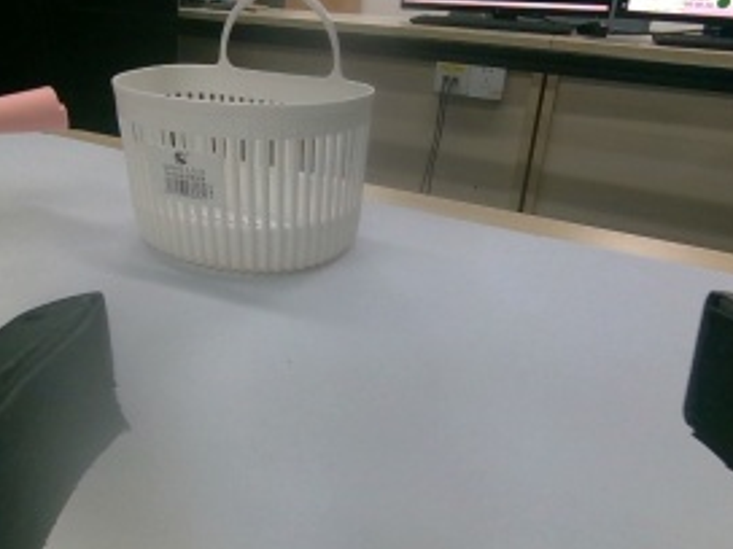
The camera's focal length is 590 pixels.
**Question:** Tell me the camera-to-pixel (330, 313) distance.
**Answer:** 31.1 cm.

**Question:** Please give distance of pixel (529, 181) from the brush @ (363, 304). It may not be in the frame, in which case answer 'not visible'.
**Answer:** not visible

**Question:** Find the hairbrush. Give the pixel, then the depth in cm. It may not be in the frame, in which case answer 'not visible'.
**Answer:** not visible

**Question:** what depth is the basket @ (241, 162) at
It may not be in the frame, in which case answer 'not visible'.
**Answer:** 30.8 cm.

